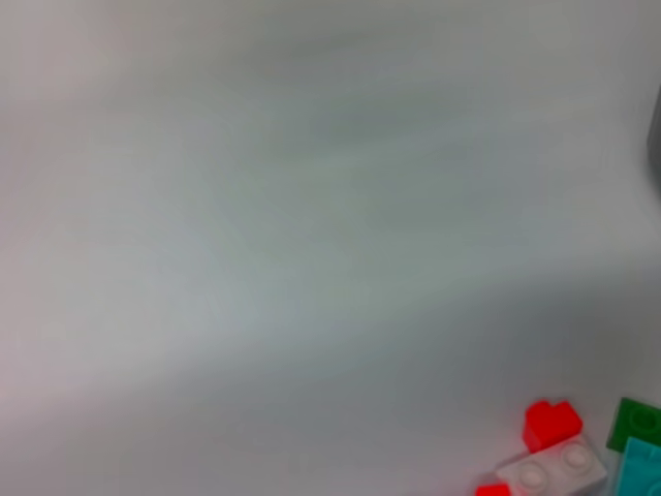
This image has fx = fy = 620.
range to pixel (641, 329):
9.5 inches
nearest pick (pixel (314, 215), pixel (81, 75)):
pixel (314, 215)
pixel (160, 214) depth from viewpoint:
12.7 inches
depth to pixel (25, 235):
12.9 inches
